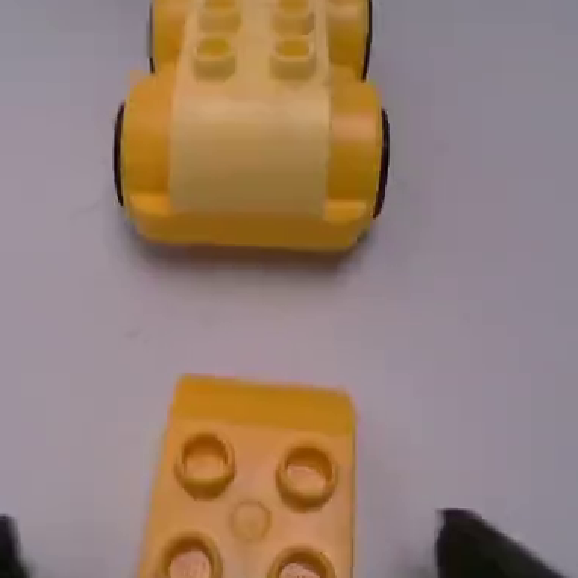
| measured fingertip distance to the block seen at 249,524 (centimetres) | 1.0 |
